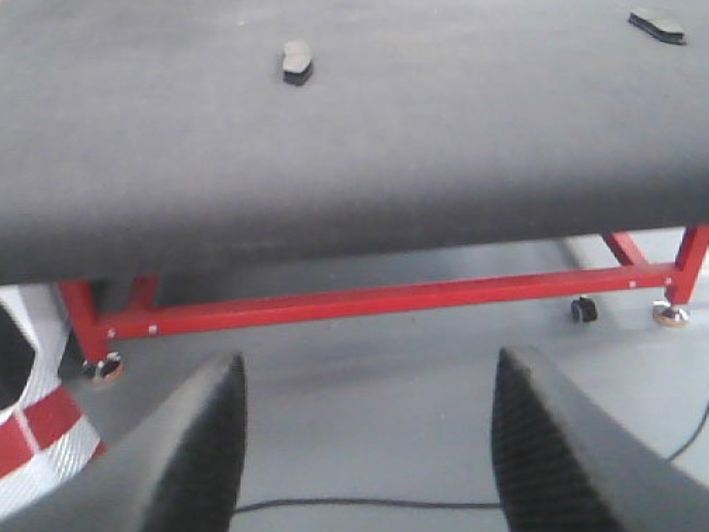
* **the surface at 132,23 depth (from camera):** 97.5cm
* **depth to the surface at 58,421:** 89.8cm
* **d(the surface at 87,431, the surface at 64,238):** 43.5cm
* **the surface at 560,64 distance from lens:** 82.1cm
* **distance camera to the surface at 87,431:** 95.4cm
* **more distant of the surface at 64,238 / the surface at 571,524:** the surface at 64,238
